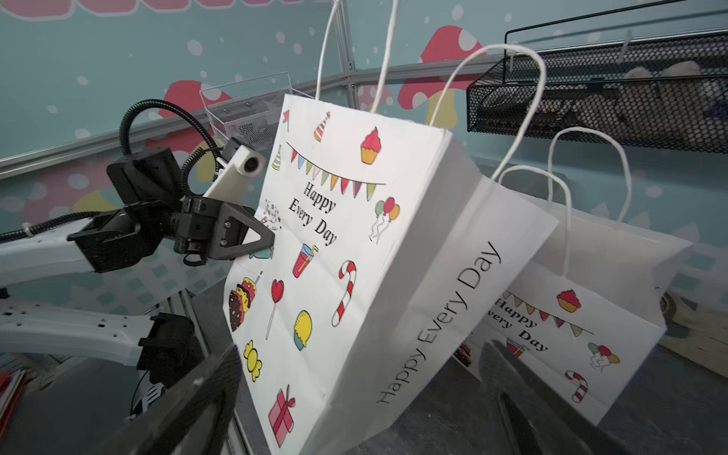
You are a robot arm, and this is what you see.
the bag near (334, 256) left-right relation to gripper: Left
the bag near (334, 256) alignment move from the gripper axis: Left: 2.1 cm / down: 2.9 cm
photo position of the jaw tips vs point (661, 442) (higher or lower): Higher
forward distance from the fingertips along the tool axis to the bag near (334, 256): 11.0 cm
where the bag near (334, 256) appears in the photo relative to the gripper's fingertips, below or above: Above
